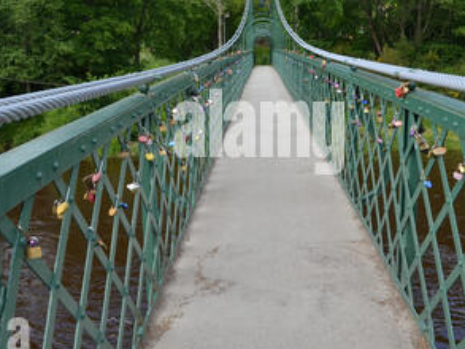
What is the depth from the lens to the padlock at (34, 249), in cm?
106.2
